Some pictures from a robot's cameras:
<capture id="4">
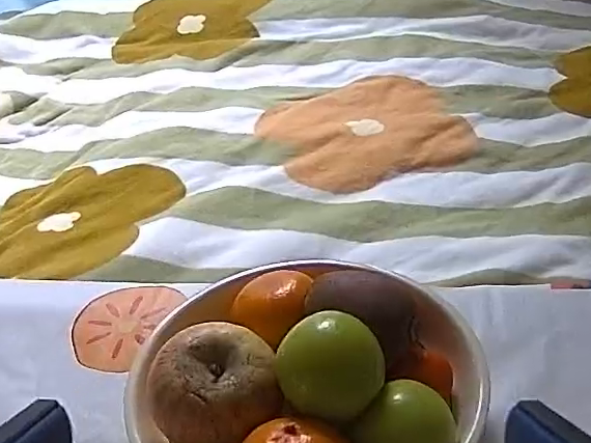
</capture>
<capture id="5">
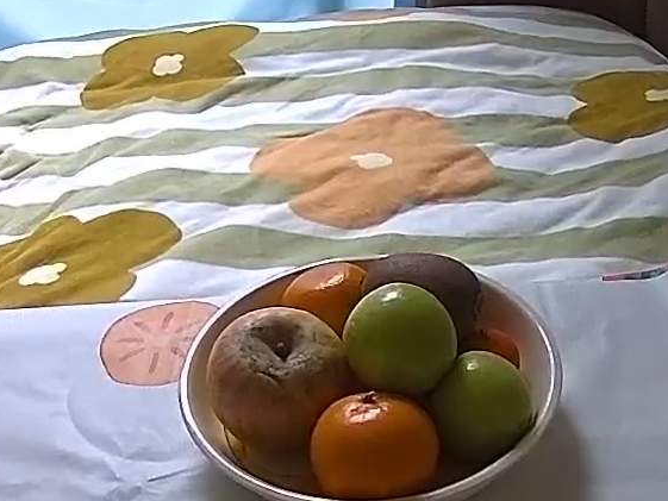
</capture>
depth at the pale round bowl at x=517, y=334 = 49.8 cm
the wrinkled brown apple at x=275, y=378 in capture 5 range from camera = 42.2 cm
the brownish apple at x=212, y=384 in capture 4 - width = 7.2 cm
